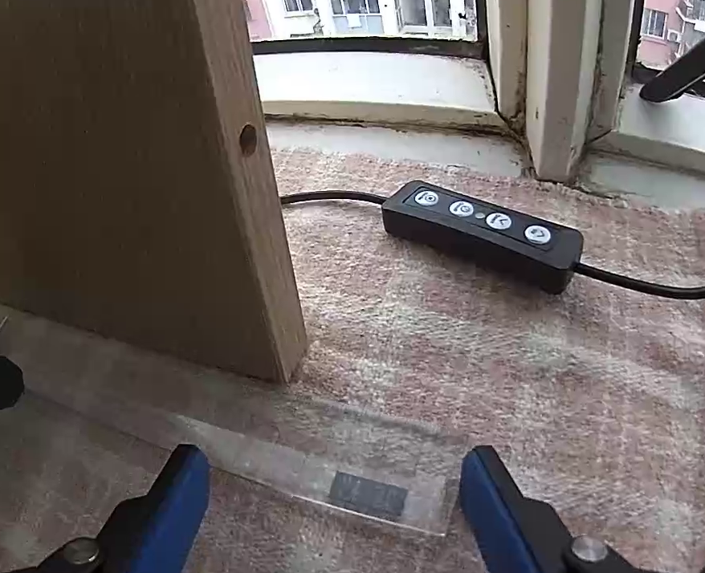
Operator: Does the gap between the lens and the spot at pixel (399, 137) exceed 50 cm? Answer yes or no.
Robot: No
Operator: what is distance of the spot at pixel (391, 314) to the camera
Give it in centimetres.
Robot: 15.5 cm, roughly.
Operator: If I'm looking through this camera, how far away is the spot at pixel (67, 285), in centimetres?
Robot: 15.5 cm.
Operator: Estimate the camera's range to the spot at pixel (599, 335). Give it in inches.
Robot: About 5.5 in from the camera.
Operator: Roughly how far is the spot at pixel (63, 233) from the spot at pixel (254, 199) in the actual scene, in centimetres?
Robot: Somewhere around 7.3 cm.
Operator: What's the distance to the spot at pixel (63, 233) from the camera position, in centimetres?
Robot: The spot at pixel (63, 233) sits about 13.6 cm away.
